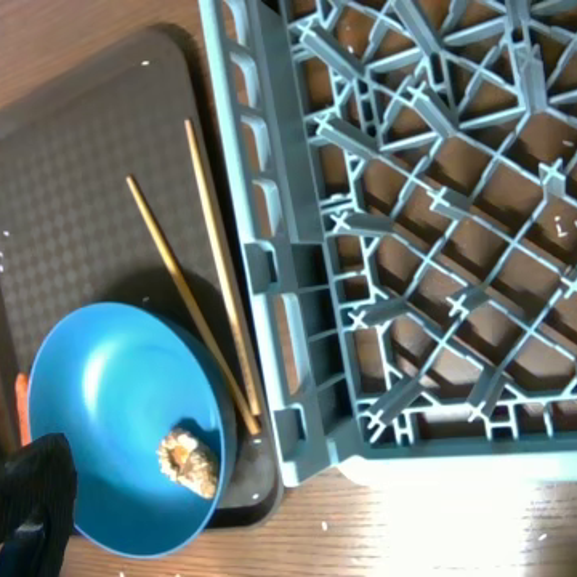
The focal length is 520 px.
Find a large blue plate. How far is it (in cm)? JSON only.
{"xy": [125, 383], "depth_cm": 45.6}
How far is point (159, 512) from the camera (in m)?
0.43
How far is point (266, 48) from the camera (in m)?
0.34
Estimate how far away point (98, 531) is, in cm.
42.2
